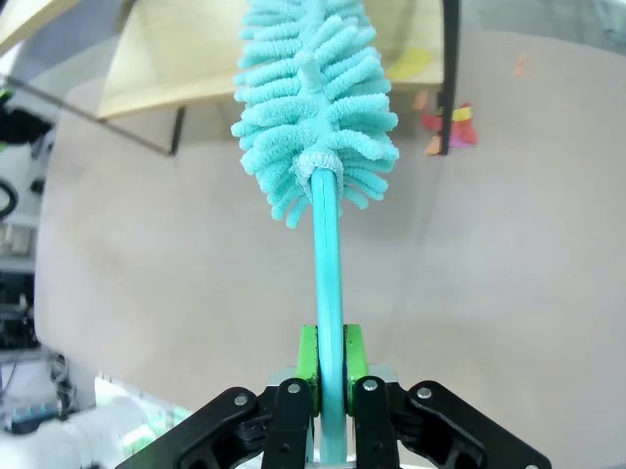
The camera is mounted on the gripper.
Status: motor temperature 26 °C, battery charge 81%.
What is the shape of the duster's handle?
Long, straight and narrow
which one closer to camera, the teal fluffy duster near 315,82 or point 257,296? Tell me briefly.
The nearer one is the teal fluffy duster near 315,82.
What's the distance between the teal fluffy duster near 315,82 and point 260,16? Tell me briefly.
6.3 centimetres
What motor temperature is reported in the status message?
26 °C
depth from camera for point 323,362
Tell me briefly.
12.2 centimetres or so.
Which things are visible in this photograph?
A fluffy duster, a gripper, pale wooden boards with dark metal supports, and some small colourful scraps are visible.
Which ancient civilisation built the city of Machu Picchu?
Machu Picchu was built by the Inca civilisation.
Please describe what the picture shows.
A robotic gripper holds a teal duster by its handle above a pale surface, near a light wooden structure with dark supports.
